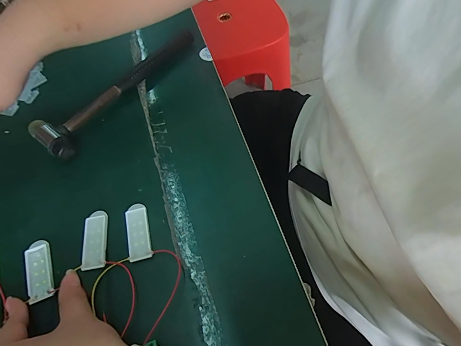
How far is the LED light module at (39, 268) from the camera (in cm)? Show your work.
Edge pixels: (36, 241), (41, 301)
True size across the line of sight ≈ 5.5 cm
Size in the image = √((41 - 36)² + (301 - 241)²) = 60 px
Focal length ≈ 310 px
Distance = focal length × true size / size in the image = 310 × 5.5 / 60 = 28.4 cm
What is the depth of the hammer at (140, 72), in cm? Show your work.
Edge pixels: (32, 137), (193, 40)
True size across the line of sight ≈ 23.7 cm
Size in the image = √((193 - 32)² + (137 - 40)²) = 188 px
Distance = focal length × true size / size in the image = 310 × 23.7 / 188 = 39.1 cm
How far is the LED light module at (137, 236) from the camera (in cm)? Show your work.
Edge pixels: (133, 204), (141, 260)
True size across the line of sight ≈ 5.4 cm
Size in the image = √((141 - 133)² + (260 - 204)²) = 57 px
Distance = focal length × true size / size in the image = 310 × 5.4 / 57 = 29.4 cm
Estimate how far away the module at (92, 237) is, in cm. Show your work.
Edge pixels: (98, 210), (92, 269)
True size across the line of sight ≈ 5.6 cm
Size in the image = √((98 - 92)² + (269 - 210)²) = 59 px
Distance = focal length × true size / size in the image = 310 × 5.6 / 59 = 29.4 cm
